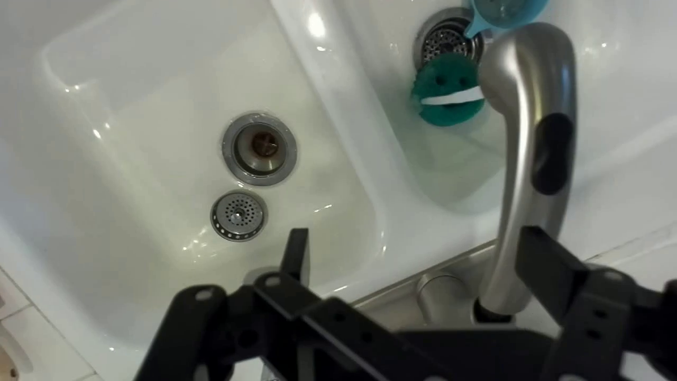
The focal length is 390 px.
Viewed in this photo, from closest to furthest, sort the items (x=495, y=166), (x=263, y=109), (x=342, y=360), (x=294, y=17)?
(x=342, y=360) < (x=294, y=17) < (x=495, y=166) < (x=263, y=109)

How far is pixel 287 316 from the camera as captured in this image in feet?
0.319

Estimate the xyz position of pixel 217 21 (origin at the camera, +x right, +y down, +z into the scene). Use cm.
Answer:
(-16.8, -23.1, 52.4)

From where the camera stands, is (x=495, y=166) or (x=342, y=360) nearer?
(x=342, y=360)

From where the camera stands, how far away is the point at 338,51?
386mm

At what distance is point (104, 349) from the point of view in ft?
1.515

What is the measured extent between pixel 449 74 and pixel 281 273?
0.484 m

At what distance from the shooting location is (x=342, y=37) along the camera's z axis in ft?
1.262

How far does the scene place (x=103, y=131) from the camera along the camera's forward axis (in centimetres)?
56.5

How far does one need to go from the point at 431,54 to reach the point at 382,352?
537 mm

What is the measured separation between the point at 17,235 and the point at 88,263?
8.4cm

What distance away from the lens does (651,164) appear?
401mm

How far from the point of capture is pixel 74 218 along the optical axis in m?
0.506

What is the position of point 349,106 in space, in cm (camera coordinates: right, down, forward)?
(0.8, -9.0, 40.4)

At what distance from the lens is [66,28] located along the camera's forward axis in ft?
1.675

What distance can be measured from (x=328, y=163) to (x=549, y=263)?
47.8cm

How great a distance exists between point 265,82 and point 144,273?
329 millimetres

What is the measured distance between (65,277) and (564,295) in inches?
20.62

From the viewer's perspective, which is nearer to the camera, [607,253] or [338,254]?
[607,253]

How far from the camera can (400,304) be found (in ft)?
1.451

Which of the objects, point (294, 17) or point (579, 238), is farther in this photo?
point (579, 238)

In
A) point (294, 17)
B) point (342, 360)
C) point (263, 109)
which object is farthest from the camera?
point (263, 109)

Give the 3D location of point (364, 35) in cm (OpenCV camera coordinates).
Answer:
(3.2, -21.5, 52.9)
